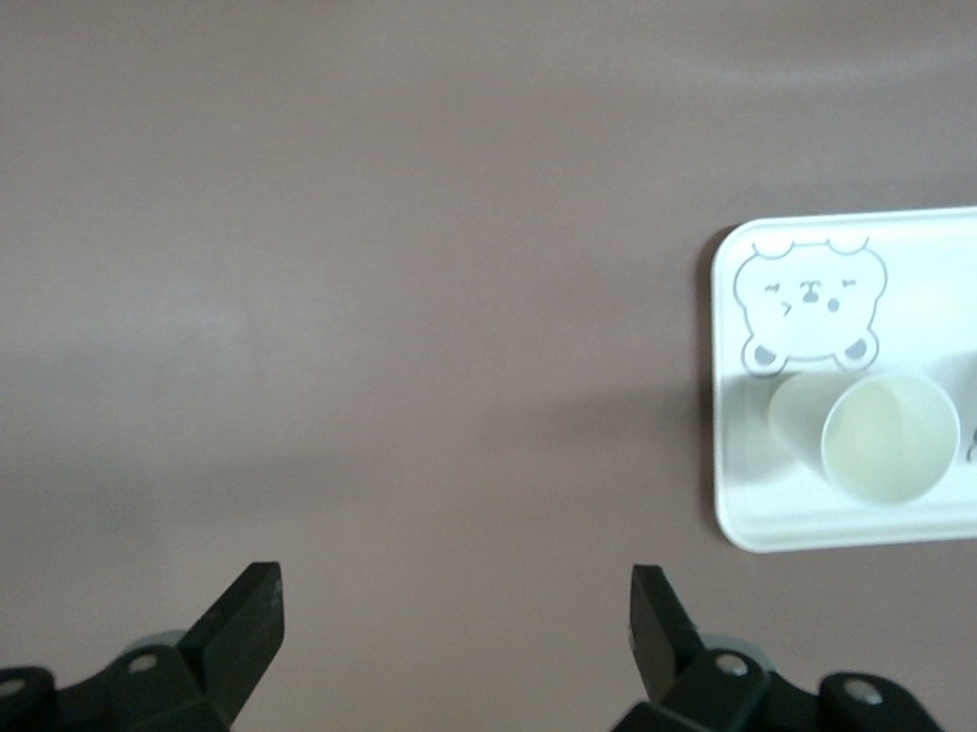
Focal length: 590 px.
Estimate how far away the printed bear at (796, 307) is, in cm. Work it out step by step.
True size: about 8.9 cm
Opposite edges: (745, 311), (876, 302)
Apparent size = sqrt((876 - 745)^2 + (311 - 302)^2) = 131 px
Distance from the camera = focal length * true size / apparent size = 590 * 8.9 / 131 = 40.1 cm
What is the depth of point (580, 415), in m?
0.399
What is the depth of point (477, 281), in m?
0.388
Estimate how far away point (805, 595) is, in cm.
41.7
